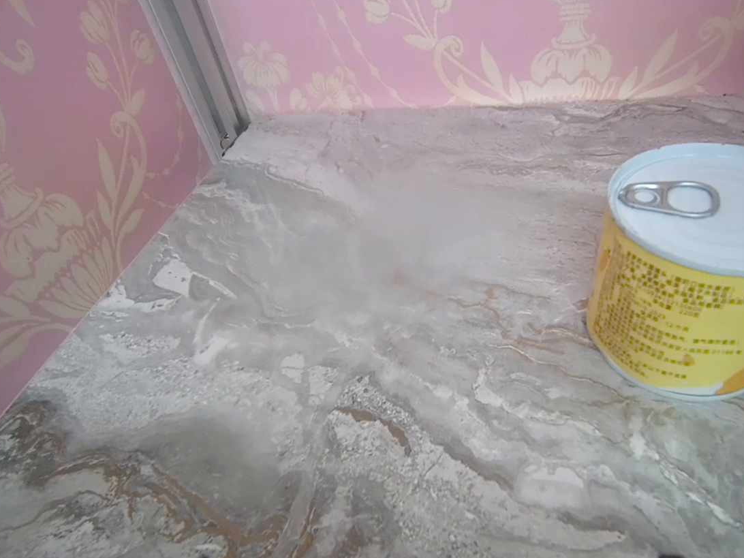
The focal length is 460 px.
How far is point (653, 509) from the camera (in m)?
0.155
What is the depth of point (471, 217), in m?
0.276
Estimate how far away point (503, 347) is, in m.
0.208
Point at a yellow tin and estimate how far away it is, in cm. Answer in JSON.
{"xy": [717, 272], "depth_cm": 14.3}
